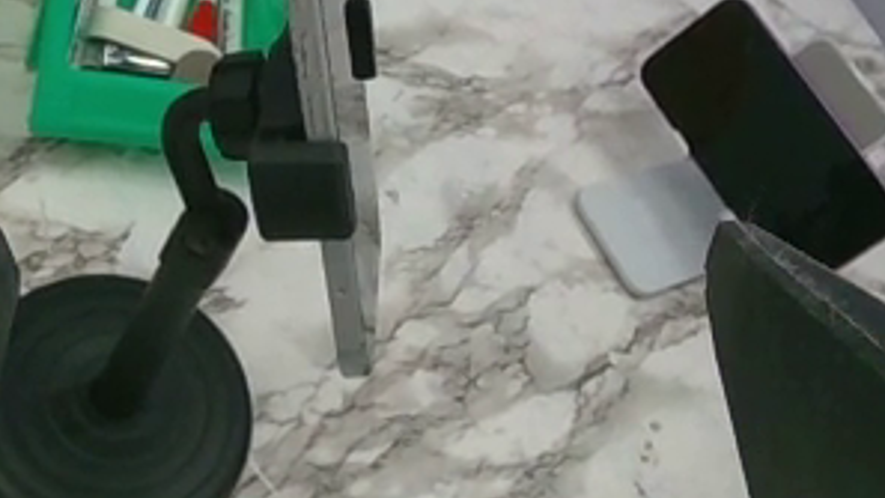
(1) Taking the black stand @ (114,454) as the fixed target, in which direction, right or left, must the dark phone travel within the frame?
Solution: left
(2) To place the black stand @ (114,454) at the dark phone, would a person move it down or up in the picture?
Solution: up
(3) Is the dark phone too wide for the robot's fingers, which open to 20 centimeters? (yes/no)
Solution: no
